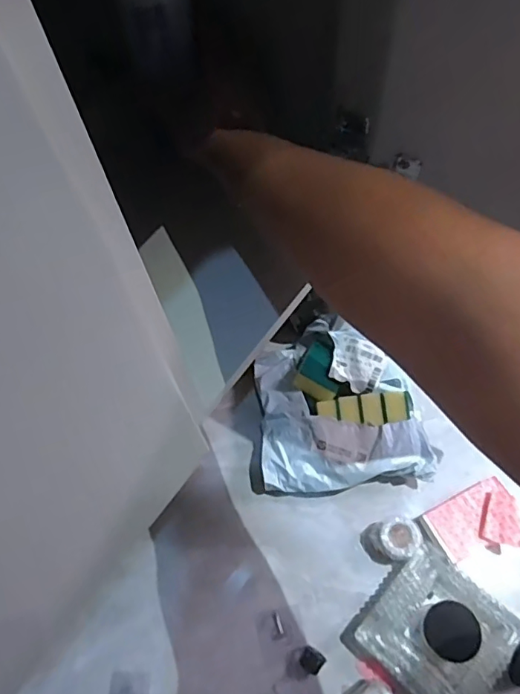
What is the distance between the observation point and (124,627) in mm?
667

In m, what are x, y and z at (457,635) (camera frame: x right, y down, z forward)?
(0.219, 0.321, 0.572)

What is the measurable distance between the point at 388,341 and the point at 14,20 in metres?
0.229

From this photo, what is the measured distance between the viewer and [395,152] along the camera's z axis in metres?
0.417

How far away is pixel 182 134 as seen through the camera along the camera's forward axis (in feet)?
1.643

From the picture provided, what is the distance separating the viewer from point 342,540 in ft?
2.296

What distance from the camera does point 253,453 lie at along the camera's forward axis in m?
0.759

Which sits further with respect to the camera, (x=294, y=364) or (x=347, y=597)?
(x=294, y=364)

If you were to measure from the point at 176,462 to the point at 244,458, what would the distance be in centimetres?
38.7

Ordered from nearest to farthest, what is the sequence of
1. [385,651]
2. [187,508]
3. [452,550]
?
1. [385,651]
2. [452,550]
3. [187,508]

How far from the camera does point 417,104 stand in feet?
1.259

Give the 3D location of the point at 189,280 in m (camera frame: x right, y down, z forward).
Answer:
(-0.069, -0.064, 0.497)

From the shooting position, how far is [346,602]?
66.4 centimetres

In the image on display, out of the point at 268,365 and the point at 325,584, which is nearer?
the point at 325,584

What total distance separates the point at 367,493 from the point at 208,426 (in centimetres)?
24.8

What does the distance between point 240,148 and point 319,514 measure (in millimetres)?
508

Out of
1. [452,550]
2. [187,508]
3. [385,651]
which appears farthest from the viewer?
[187,508]

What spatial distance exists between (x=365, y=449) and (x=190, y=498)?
0.257m

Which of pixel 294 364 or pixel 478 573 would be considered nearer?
pixel 478 573

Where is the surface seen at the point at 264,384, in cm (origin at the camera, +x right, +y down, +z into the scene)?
(0.6, 5.5, 76.1)

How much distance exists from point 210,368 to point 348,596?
15.91 inches

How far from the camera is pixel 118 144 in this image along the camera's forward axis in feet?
1.612

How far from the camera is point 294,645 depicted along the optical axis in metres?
0.644
